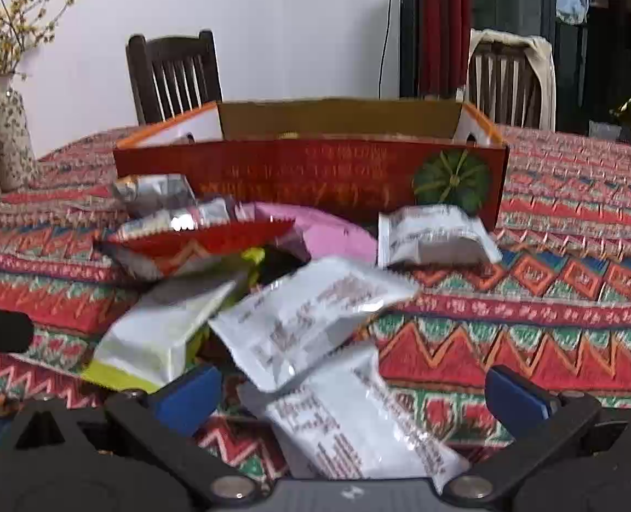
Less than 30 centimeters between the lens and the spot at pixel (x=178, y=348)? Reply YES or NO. YES
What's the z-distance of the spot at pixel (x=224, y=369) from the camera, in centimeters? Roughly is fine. Around 18 centimeters
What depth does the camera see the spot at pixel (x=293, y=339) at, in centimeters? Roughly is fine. Around 16 centimeters
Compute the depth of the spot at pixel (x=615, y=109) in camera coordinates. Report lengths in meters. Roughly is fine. Around 2.77 meters
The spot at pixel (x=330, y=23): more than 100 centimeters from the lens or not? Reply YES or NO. YES
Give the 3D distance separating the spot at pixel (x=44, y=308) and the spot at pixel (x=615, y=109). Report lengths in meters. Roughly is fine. Around 4.07 meters
